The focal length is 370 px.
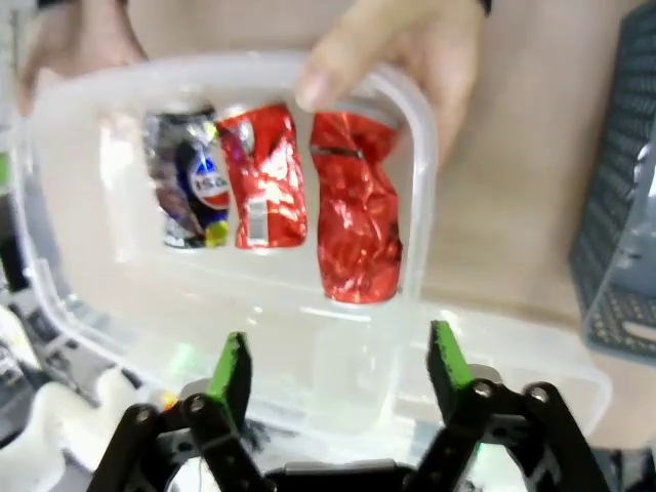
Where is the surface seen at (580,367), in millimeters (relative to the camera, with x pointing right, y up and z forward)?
(322, -146, 385)

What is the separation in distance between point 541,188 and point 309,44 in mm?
276

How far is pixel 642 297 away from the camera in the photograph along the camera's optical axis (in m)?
0.316

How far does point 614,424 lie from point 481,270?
1.167ft

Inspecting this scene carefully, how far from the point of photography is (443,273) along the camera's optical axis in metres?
0.400

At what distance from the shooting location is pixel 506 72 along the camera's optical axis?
291 mm

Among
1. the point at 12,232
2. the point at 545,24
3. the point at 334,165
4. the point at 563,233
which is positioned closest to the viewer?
the point at 334,165

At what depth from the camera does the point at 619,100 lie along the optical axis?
0.240m

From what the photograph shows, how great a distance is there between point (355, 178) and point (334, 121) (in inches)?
1.34

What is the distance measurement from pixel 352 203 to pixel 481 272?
0.777 ft

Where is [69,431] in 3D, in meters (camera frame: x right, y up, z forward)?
(-0.503, -0.345, 0.538)

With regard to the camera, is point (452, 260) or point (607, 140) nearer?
point (607, 140)

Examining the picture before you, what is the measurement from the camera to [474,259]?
382 millimetres

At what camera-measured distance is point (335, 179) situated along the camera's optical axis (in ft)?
0.687

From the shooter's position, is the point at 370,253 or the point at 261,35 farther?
the point at 261,35

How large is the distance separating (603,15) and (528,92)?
122mm

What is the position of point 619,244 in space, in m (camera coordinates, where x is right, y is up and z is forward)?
(0.207, 0.006, 0.208)

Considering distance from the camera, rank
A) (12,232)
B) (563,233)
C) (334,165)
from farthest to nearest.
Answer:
(12,232) > (563,233) > (334,165)

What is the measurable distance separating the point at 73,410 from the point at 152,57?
2.150ft

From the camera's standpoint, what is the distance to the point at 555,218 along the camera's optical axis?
0.332 m

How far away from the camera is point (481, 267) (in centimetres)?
38.2

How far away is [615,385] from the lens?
14.77 inches

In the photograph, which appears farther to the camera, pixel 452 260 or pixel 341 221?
pixel 452 260
